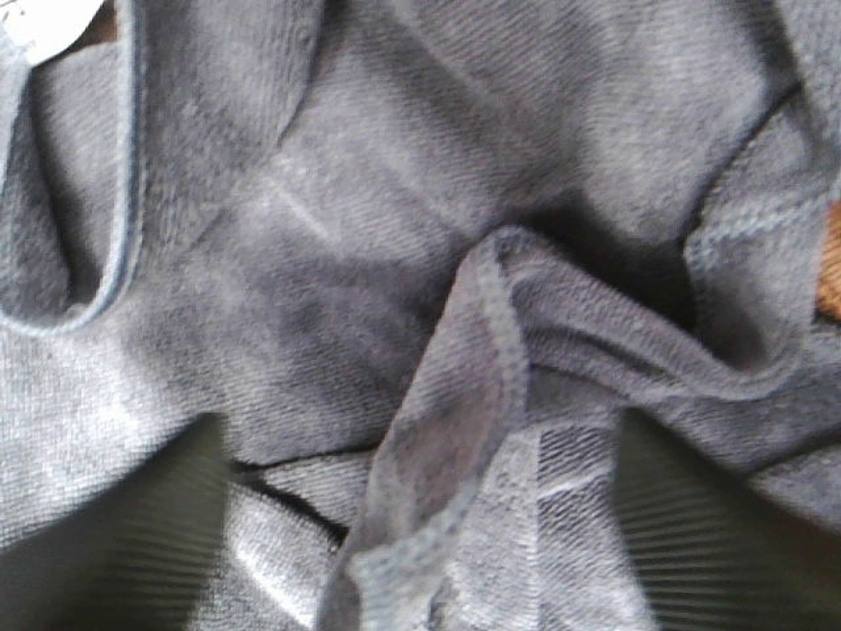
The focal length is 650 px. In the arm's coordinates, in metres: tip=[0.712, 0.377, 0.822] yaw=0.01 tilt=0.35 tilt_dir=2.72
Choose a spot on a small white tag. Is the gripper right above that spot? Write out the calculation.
Small white tag: pixel (42, 26)
Where the gripper would land: (417, 457)
Error right in the picture ≈ -0.082 m
Error up in the picture ≈ 0.078 m
Picture right, in the arm's axes = (cos(yaw), sin(yaw)) = (cos(0.01), sin(0.01)) = (1.000, 0.010)
Picture up, in the arm's axes = (-sin(yaw), cos(yaw)) = (-0.010, 1.000)
Move = error right * picture right + error up * picture up = -0.082 * (1.000, 0.010) + 0.078 * (-0.010, 1.000) = (-0.083, 0.077) m
New position = tip + move = (0.712, 0.377) + (-0.083, 0.077) = (0.629, 0.454) m
Length of the move = sqrt((-0.083)^2 + 0.077^2) = 0.113 m
Lined up (within 0.02 m)? 0.113 >= 0.02, so no
